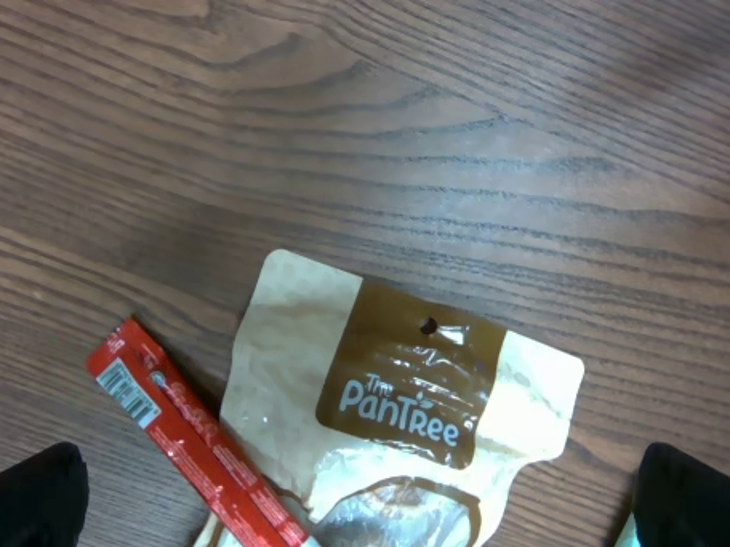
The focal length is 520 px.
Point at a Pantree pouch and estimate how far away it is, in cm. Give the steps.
Location: (394, 402)
Opposite edges: (230, 380), (513, 477)
Apparent span = sqrt((513 - 230)^2 + (477 - 380)^2) = 299 px
Actual span: about 13.4 cm
Depth = focal length * actual span / apparent span = 520 * 13.4 / 299 = 23.3 cm
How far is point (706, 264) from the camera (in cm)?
23.7
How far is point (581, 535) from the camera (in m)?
0.258
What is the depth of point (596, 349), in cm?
24.2
